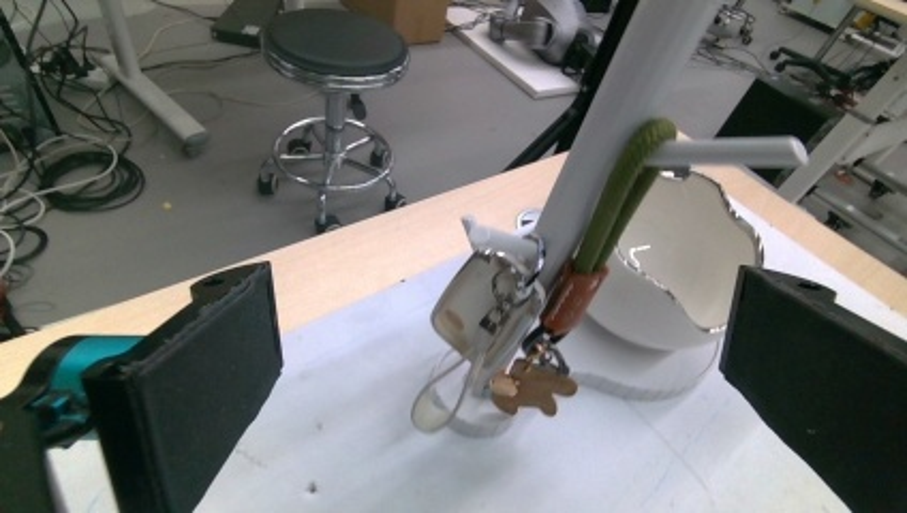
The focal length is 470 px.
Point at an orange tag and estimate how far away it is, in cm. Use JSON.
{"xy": [574, 291], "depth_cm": 19.0}
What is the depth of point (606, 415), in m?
0.30
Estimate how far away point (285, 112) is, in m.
1.57
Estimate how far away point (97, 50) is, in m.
1.52
